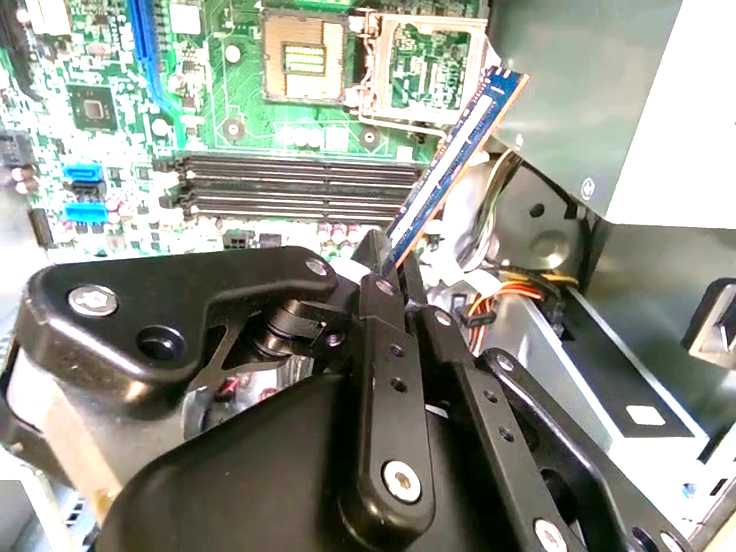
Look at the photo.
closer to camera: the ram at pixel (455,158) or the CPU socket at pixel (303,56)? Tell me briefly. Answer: The nearer one is the ram.
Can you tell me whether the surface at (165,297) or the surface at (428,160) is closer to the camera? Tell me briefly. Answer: It looks like the surface at (165,297) is nearer.
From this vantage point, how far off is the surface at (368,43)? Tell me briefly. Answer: The camera is 22.7 cm from the surface at (368,43).
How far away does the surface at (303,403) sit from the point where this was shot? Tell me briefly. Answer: Maybe 7.7 cm.
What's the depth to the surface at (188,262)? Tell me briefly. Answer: I'd say 8.7 cm.
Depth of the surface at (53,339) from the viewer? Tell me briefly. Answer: Approximately 6.1 cm.
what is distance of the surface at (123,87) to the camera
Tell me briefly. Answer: Roughly 23.4 cm.
